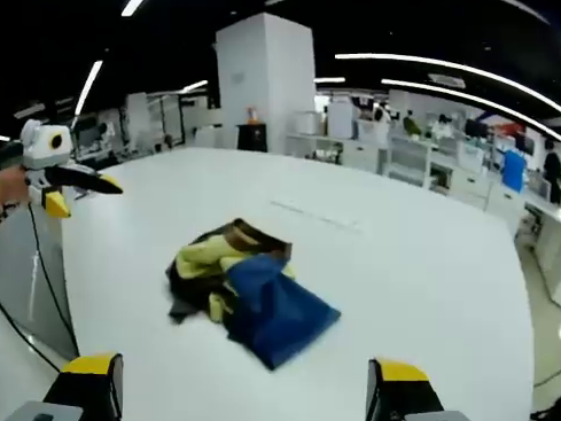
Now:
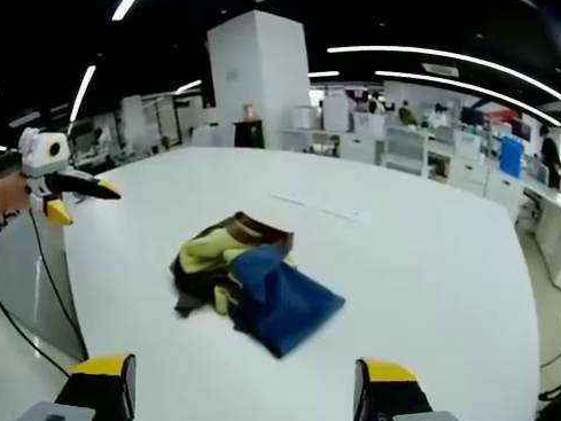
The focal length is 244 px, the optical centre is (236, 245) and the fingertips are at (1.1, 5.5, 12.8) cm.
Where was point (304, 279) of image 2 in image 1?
[301, 291]
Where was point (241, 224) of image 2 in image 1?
[239, 231]
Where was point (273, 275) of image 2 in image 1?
[269, 285]
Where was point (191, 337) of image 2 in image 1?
[184, 344]
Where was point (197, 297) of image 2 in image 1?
[192, 304]
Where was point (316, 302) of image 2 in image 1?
[311, 314]
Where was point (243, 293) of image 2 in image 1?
[239, 302]
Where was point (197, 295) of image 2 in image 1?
[192, 301]
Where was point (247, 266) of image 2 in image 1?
[243, 275]
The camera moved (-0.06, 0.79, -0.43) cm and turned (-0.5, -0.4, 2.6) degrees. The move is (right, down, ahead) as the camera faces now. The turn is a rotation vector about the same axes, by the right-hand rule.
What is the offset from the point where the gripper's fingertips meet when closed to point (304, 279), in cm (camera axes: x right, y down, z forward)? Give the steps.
Match in image 1: (301, 291)
Lens distortion: small
With the camera's turn undone = (301, 291) rotated by (0.5, 0.4, -2.6) degrees = (305, 286)
Parallax in y = 286 − 279 = 7 px, too small to triangulate
Depth ≈ 32.2 cm
Right of the camera ≈ 9.2 cm
Down from the camera ≈ 4.7 cm
Offset = (right, down, depth) − fingertips = (9.2, 4.7, 32.2) − (1.1, 5.5, 12.8) = (8.1, -0.8, 19.4) cm
Between the fingers? no
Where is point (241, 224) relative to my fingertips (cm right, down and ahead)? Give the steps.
Match in image 1: (239, 231)
Lens distortion: small
With the camera's turn undone = (239, 231) rotated by (0.5, 0.4, -2.6) degrees = (240, 229)
Parallax in y = 229 − 224 = 5 px, too small to triangulate
Depth ≈ 37.1 cm
Right of the camera = (x − centre x) × depth / focal length = (241 − 236) × 37.1 / 244 = 0.8 cm
Down from the camera = (y − centre y) × depth / focal length = (224 − 245) × 37.1 / 244 = -3.2 cm
Offset = (right, down, depth) − fingertips = (0.8, -3.2, 37.1) − (1.1, 5.5, 12.8) = (-0.3, -8.7, 24.3) cm
Between the fingers? no
